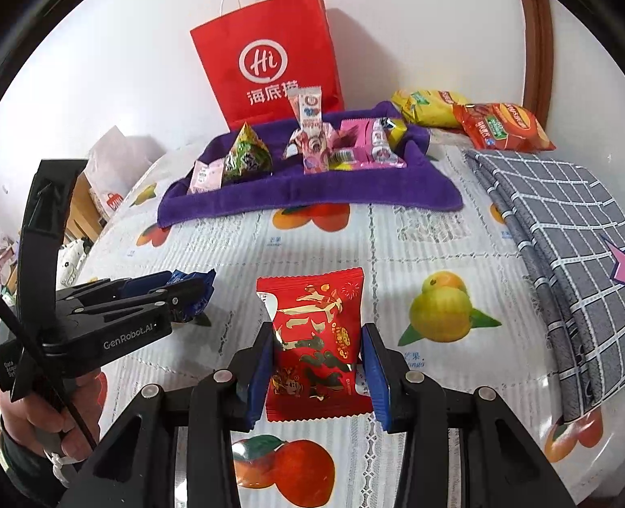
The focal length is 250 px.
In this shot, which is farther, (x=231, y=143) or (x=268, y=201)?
(x=231, y=143)

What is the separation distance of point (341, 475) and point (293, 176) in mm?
271

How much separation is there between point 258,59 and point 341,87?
20.4cm

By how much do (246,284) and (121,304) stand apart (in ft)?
0.401

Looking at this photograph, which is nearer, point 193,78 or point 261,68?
point 261,68

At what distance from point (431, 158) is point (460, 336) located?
252 mm

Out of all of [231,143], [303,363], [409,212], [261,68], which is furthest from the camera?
[231,143]

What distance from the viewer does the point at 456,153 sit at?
305 millimetres

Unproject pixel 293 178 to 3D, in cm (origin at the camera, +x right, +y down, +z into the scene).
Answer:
(-2.0, -8.1, 25.8)

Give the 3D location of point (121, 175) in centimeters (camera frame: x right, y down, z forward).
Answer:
(-51.2, -21.7, 49.8)

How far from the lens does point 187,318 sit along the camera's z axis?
0.178 metres

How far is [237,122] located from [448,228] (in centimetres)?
42.1

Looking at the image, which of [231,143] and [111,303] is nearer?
[111,303]

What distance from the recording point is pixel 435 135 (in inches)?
13.80

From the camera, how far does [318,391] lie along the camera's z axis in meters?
0.095

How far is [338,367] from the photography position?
9.6 cm

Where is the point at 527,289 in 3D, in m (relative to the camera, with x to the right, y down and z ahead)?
(0.191, 0.029, 0.157)

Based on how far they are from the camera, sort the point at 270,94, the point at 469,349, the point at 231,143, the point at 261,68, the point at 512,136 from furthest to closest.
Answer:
1. the point at 231,143
2. the point at 270,94
3. the point at 261,68
4. the point at 512,136
5. the point at 469,349

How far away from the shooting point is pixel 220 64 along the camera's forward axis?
0.324 meters

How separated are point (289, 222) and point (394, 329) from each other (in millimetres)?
154

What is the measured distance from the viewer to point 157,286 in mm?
189

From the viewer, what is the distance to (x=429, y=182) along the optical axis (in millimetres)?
228

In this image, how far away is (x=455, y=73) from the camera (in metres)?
0.367
